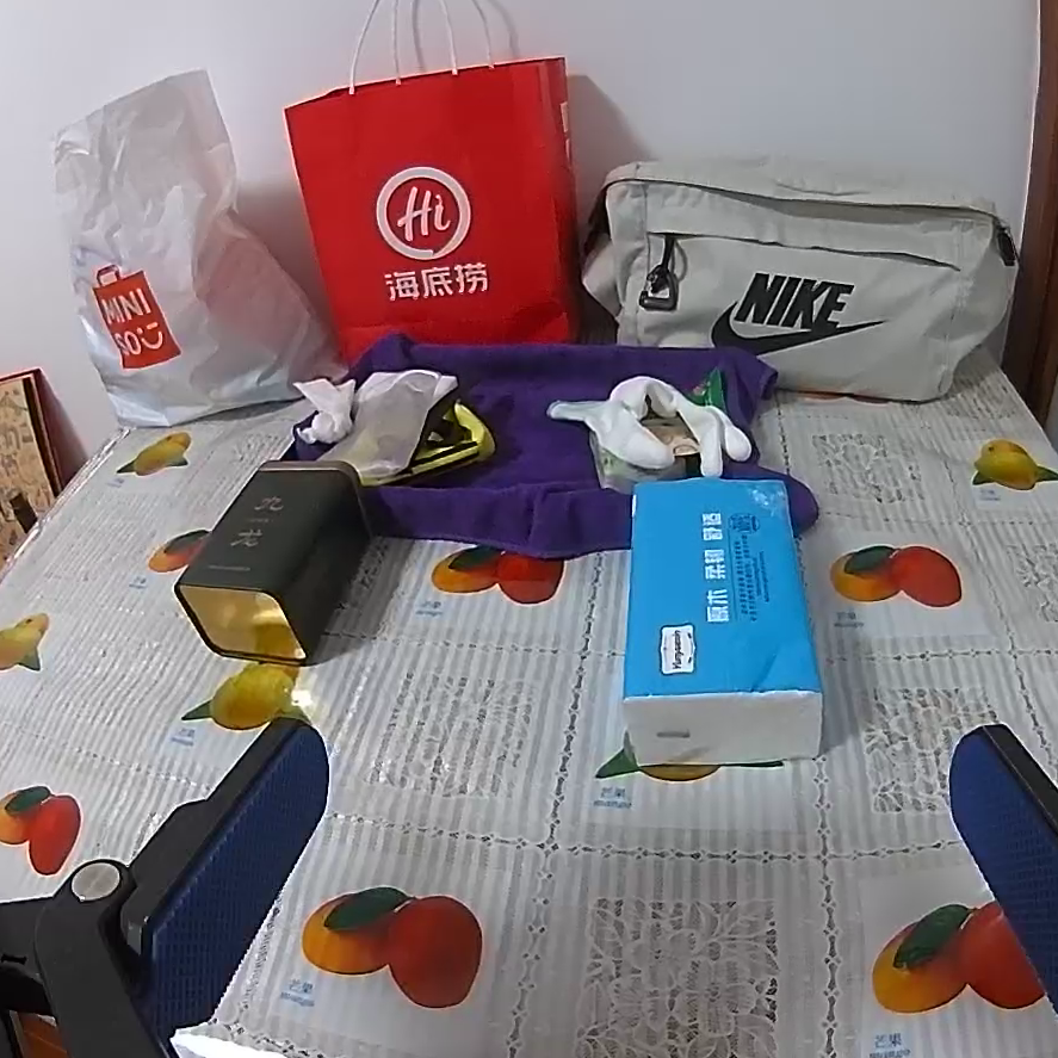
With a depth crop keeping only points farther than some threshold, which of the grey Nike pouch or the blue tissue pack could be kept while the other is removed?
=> the grey Nike pouch
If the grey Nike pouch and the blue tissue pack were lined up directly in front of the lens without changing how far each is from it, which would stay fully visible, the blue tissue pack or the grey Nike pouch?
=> the blue tissue pack
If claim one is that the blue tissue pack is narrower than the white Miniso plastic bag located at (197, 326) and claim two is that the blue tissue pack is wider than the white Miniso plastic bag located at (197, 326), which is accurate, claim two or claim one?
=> claim one
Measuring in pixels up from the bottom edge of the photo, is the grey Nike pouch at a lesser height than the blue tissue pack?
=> no
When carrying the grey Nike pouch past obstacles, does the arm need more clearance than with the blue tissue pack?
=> yes
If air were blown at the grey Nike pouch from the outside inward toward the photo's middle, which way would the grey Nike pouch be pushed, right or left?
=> left
